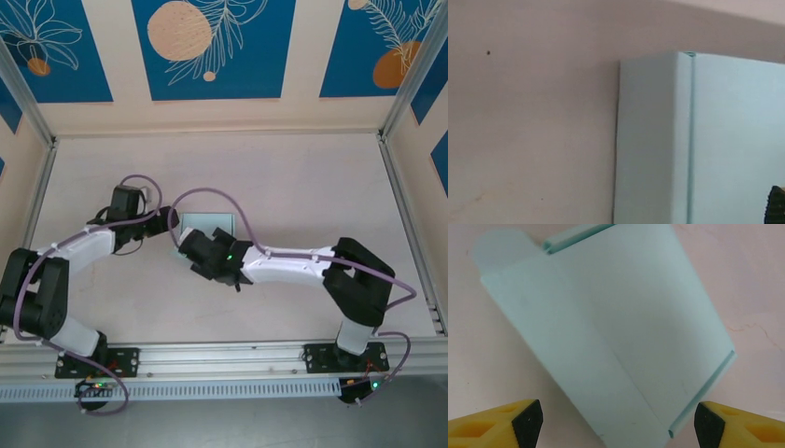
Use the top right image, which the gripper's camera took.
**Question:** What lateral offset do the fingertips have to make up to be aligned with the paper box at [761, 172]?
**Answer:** 0.061 metres right or so.

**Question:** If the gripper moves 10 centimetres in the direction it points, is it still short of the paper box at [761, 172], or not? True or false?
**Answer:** false

